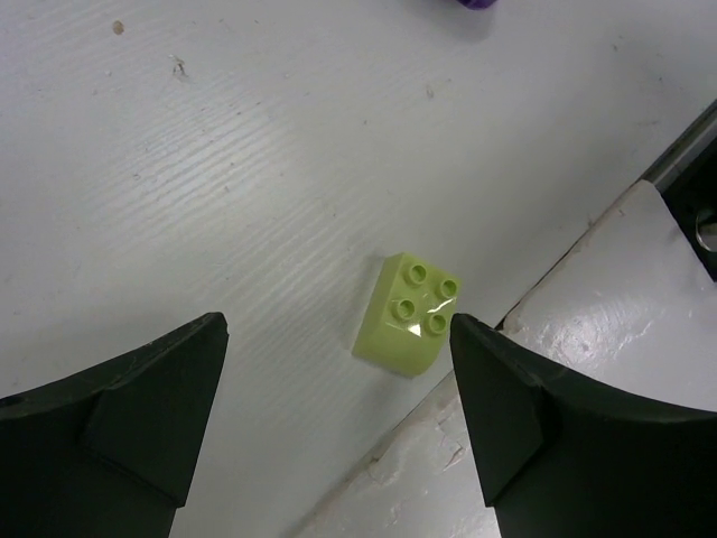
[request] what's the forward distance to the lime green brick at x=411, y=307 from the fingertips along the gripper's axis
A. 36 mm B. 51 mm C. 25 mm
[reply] C
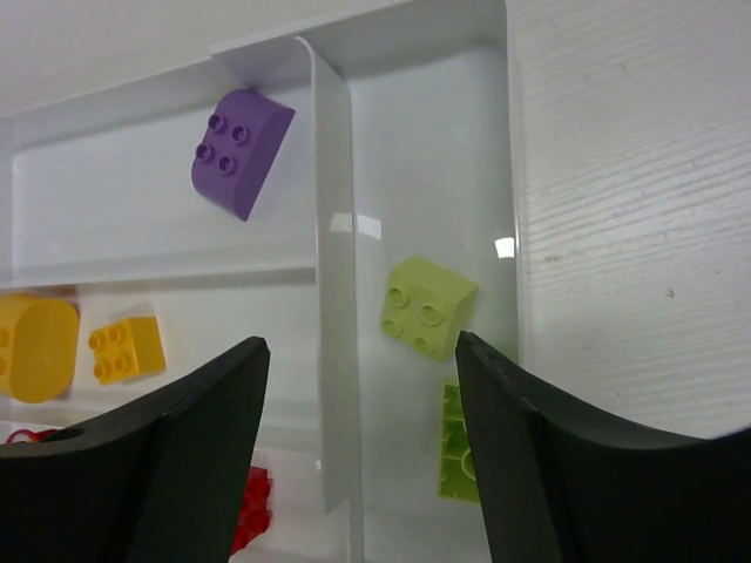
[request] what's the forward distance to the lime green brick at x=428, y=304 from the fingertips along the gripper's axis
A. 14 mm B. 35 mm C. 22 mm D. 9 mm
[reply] B
